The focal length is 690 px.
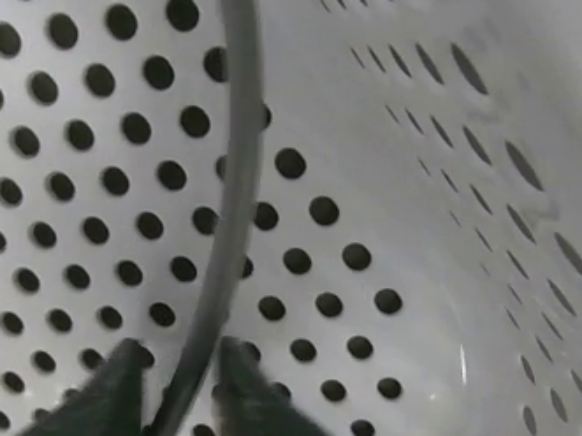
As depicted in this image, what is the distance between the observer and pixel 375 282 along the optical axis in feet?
0.478

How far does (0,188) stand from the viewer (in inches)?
5.70

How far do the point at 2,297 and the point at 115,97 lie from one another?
55mm

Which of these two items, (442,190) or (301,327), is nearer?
(442,190)

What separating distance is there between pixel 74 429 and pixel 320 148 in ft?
0.241

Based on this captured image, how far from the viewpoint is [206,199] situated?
0.142 m

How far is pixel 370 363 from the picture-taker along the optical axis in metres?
0.151

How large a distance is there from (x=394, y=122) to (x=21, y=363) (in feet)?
0.331

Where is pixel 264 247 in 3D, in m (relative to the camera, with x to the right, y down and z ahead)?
(-0.006, 0.006, 0.145)

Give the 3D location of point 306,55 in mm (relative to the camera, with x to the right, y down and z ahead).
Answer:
(3, -30, 132)

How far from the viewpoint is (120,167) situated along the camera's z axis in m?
0.141

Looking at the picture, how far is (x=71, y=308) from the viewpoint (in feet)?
0.496

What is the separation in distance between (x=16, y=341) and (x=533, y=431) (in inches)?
4.64

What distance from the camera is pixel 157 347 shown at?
0.153 meters

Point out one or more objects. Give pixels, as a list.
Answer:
- thin grey cable [232,95]

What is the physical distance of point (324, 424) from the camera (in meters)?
0.157
